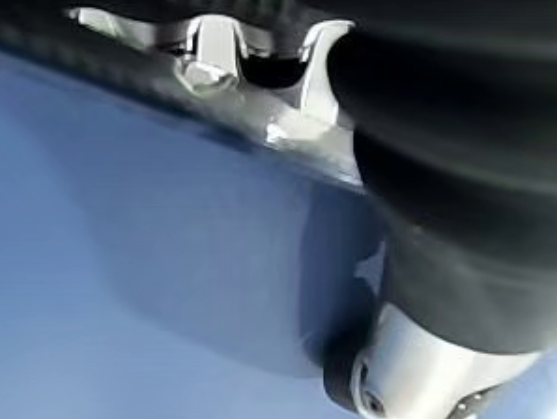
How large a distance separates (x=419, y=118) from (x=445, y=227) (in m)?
0.014

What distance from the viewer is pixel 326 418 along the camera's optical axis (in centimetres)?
14.8

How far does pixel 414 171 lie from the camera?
0.079 metres

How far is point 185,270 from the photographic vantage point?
0.346 ft

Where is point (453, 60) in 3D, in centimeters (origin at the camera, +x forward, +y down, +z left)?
(7.0, -1.5, -1.8)

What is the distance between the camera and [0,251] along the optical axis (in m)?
0.087

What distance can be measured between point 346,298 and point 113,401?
0.054 metres

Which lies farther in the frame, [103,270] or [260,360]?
[260,360]

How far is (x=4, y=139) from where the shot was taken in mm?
79

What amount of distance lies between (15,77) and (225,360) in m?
0.070

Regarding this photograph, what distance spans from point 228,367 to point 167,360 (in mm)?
15

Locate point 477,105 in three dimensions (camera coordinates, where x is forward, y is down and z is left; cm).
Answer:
(6.9, -1.0, -2.1)

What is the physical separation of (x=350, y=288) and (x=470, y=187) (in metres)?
0.054

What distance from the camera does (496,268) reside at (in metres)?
0.078

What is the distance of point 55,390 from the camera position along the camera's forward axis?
10.5 centimetres

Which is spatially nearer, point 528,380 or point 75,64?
point 75,64

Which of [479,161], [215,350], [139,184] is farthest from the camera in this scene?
[215,350]

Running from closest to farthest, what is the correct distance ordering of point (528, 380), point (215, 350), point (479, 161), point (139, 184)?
point (479, 161) < point (139, 184) < point (215, 350) < point (528, 380)

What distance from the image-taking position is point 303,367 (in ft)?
0.441

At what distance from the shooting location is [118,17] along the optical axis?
0.299 ft

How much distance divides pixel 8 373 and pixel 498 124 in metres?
0.086

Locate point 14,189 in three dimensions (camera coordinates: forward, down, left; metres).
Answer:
(0.084, -0.003, 0.038)
